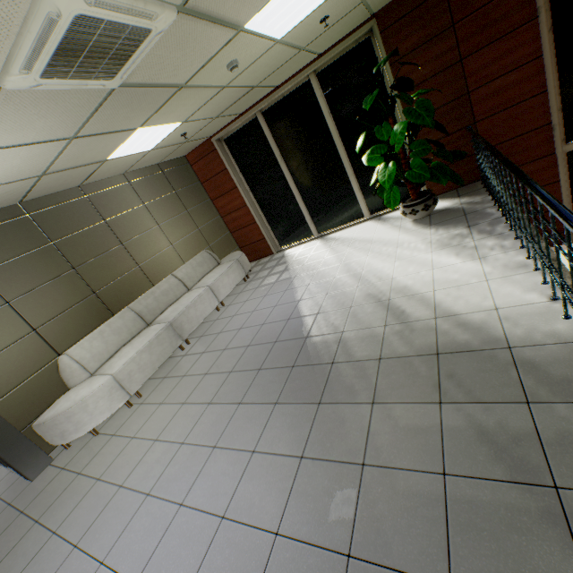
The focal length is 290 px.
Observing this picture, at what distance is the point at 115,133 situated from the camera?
383cm

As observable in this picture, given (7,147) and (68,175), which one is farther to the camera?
(68,175)

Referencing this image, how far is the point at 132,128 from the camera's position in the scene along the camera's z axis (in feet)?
12.9

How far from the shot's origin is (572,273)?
1.78 metres

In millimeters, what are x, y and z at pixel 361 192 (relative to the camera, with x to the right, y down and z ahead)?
(1688, -2112, 6469)

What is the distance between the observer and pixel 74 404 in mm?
3842

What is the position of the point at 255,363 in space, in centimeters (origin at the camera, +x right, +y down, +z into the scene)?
(-40, 99, 371)

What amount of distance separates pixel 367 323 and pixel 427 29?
493cm

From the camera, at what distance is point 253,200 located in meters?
7.59

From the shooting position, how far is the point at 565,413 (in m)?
1.67

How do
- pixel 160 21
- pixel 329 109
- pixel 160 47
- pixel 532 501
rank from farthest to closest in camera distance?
pixel 329 109, pixel 160 47, pixel 160 21, pixel 532 501

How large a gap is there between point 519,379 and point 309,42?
16.9ft

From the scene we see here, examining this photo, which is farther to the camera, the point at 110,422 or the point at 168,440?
the point at 110,422

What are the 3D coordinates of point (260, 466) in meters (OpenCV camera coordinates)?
(-0.22, 1.47, 2.34)

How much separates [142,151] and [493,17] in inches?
237

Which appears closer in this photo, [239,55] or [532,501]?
[532,501]

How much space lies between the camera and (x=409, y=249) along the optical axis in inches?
172

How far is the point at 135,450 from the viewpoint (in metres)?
3.32

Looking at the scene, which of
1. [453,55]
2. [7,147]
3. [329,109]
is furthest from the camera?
[329,109]

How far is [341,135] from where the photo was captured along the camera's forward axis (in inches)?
238

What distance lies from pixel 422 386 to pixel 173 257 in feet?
18.8

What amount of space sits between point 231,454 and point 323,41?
6.03 metres

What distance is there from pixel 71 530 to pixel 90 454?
110 cm
